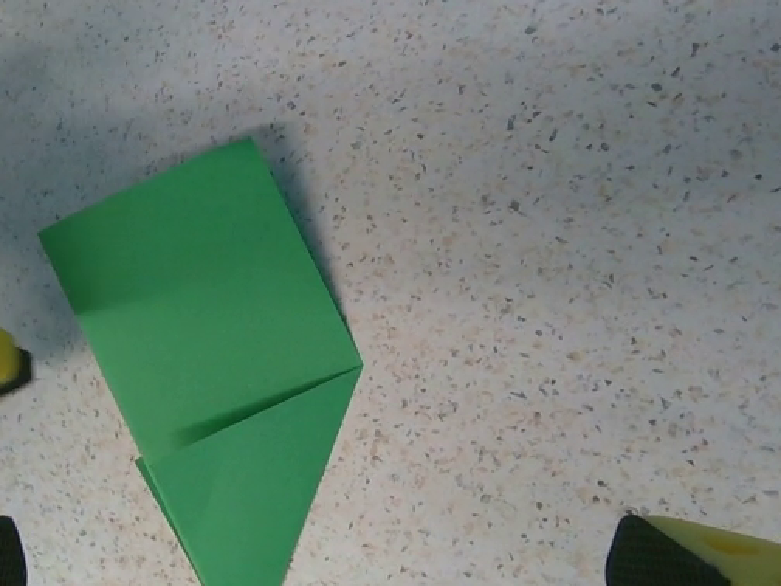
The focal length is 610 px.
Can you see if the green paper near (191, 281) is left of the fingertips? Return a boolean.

true

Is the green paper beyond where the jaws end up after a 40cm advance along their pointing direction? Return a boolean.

false

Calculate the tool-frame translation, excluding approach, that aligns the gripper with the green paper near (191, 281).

left: 4.8cm / down: 2.2cm

